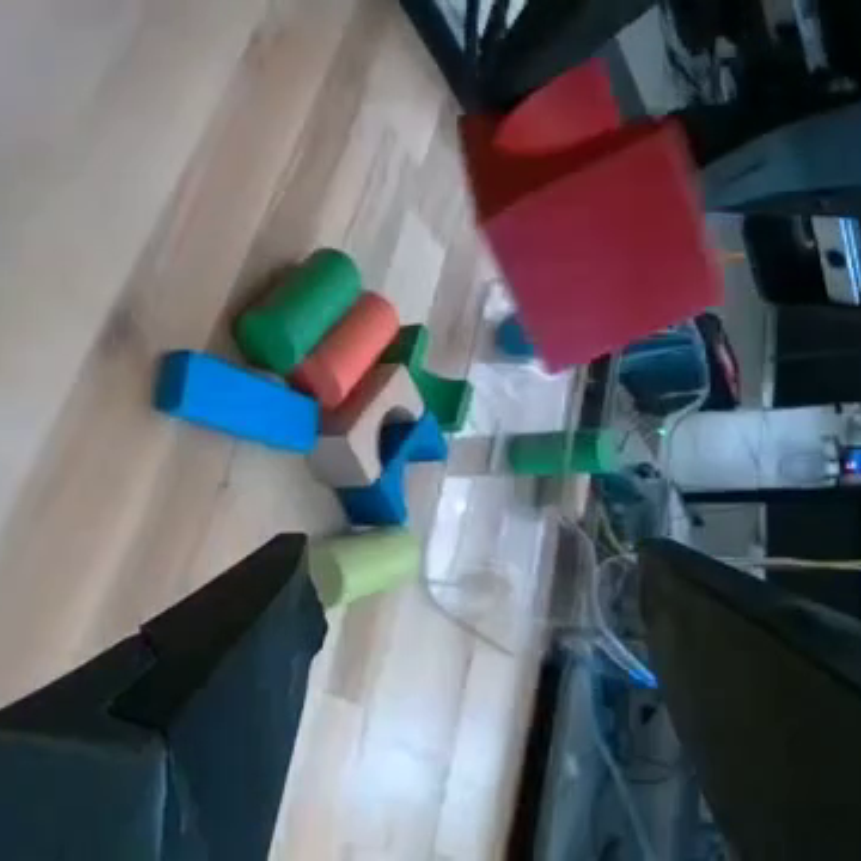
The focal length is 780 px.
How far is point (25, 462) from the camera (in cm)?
25.1
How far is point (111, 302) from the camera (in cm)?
28.1
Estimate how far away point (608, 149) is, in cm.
11.7
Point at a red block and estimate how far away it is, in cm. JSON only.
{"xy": [587, 202], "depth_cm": 11.8}
